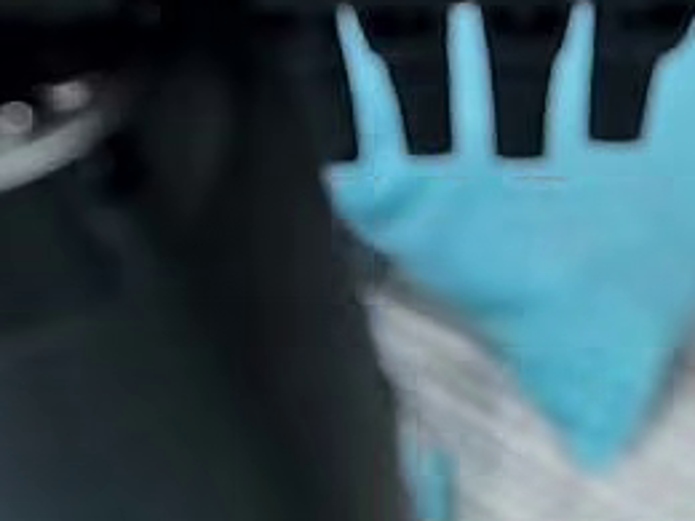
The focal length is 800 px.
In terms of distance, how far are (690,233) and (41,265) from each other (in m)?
0.508

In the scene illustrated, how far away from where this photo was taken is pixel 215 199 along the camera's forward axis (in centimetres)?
8.0

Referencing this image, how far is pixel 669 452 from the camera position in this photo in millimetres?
537

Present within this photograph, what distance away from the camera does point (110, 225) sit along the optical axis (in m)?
0.074

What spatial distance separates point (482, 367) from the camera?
0.623 meters

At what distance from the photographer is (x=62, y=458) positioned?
87 millimetres

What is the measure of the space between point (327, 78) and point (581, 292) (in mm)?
425

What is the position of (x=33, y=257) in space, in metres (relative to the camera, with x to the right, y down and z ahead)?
(-0.025, -0.001, 0.073)

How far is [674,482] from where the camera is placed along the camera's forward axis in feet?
1.740

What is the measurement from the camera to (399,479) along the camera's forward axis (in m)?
0.119

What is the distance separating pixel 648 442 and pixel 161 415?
1.713 feet

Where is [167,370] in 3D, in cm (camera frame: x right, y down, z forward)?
(-1.6, 1.0, 8.4)

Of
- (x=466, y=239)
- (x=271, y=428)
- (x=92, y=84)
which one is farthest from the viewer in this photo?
(x=466, y=239)

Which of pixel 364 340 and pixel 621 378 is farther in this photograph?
pixel 621 378

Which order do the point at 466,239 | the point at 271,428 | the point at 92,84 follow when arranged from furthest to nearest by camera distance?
the point at 466,239, the point at 271,428, the point at 92,84

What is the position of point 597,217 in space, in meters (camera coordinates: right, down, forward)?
(0.158, -0.026, 0.497)

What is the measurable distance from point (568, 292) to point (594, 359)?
51 millimetres

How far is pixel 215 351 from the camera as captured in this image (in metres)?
0.085

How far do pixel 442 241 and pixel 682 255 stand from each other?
0.166 meters

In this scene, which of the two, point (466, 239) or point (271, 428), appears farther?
point (466, 239)

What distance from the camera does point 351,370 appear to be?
0.335ft

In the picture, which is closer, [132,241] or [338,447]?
[132,241]
